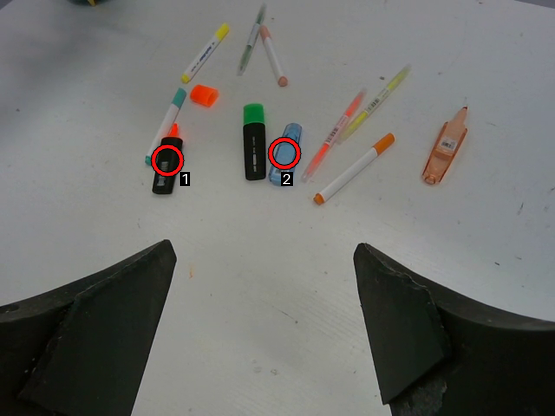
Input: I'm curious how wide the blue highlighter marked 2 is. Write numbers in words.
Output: three centimetres
